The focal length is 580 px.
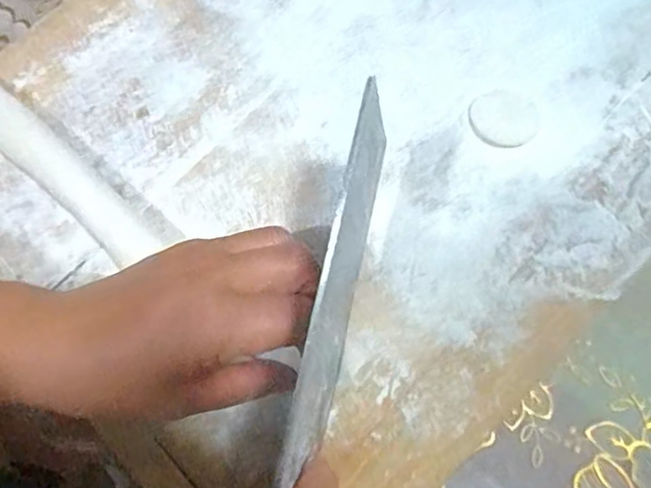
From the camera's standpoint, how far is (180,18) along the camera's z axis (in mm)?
335

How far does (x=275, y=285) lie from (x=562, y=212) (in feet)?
0.522

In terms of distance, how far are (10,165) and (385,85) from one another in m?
0.209

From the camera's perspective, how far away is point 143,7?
13.28 inches

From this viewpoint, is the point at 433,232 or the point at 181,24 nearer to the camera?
the point at 433,232

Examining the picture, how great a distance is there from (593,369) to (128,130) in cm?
28.0

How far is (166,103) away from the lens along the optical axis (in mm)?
324

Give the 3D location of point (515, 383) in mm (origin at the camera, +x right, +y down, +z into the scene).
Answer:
(92, 67, 284)

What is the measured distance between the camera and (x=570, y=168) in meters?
0.305

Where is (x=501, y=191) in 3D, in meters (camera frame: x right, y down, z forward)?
(0.091, -0.028, 0.304)

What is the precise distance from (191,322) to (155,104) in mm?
154

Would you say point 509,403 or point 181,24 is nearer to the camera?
point 509,403

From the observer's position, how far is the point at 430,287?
29.5cm

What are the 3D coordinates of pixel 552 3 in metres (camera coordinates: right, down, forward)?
(0.128, -0.135, 0.327)

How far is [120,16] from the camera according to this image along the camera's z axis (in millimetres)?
337

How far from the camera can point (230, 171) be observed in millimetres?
314

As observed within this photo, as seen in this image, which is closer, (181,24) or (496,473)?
(496,473)

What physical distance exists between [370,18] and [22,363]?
0.249 m

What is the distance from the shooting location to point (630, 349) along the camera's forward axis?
0.308 m

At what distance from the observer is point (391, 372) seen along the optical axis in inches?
11.23

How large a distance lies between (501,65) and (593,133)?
61mm
